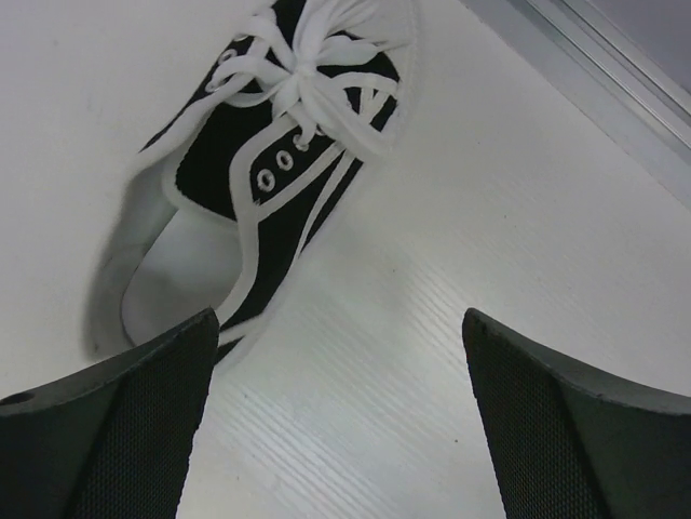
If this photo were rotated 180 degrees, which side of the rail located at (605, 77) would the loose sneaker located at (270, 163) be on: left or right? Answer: Right
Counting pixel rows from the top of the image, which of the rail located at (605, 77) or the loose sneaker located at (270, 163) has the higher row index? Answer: The loose sneaker
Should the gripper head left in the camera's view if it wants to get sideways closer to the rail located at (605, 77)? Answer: No
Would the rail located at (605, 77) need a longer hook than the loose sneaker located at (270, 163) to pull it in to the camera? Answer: Yes
